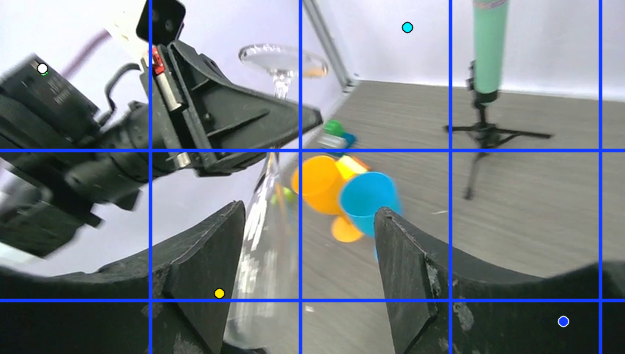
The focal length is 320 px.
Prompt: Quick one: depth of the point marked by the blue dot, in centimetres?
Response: About 4.2cm.

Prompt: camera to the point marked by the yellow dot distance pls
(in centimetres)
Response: About 11.3cm.

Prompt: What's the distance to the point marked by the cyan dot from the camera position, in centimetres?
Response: About 74.3cm.

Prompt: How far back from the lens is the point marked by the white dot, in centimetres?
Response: About 21.6cm.

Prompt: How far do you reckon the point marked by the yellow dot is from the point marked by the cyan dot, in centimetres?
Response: About 78.5cm.

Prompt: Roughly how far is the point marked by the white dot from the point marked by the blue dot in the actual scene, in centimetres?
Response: About 29.6cm.

